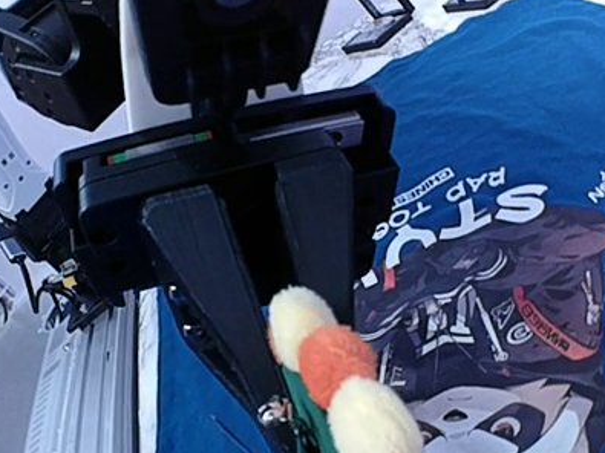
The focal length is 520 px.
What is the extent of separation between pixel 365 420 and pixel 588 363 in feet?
0.445

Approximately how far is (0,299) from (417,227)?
80.3 centimetres

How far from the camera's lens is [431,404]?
197mm

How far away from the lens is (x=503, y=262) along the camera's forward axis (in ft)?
0.758

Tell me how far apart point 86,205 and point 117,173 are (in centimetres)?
1.2

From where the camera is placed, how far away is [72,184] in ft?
0.439

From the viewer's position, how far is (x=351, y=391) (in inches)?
3.09

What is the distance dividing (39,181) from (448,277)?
1.450ft

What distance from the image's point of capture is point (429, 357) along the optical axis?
216 millimetres

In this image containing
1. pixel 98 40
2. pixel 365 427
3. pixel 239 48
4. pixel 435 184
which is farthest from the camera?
pixel 435 184

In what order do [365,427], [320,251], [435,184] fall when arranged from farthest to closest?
[435,184] → [320,251] → [365,427]

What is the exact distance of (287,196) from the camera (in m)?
0.128

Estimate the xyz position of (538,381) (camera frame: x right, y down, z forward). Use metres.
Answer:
(0.088, 0.058, 0.176)

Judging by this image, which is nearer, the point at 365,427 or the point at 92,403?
the point at 365,427

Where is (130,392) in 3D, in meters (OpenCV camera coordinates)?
(-0.132, 0.126, 0.372)

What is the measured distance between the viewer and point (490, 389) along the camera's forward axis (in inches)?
7.32

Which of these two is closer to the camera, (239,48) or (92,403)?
(239,48)

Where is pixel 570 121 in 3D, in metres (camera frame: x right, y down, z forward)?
(0.156, -0.063, 0.275)

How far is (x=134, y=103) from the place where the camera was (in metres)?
0.138

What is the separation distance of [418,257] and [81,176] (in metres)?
0.186

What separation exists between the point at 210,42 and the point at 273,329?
0.182ft

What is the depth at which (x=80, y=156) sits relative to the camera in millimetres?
135

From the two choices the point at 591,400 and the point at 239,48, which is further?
the point at 591,400
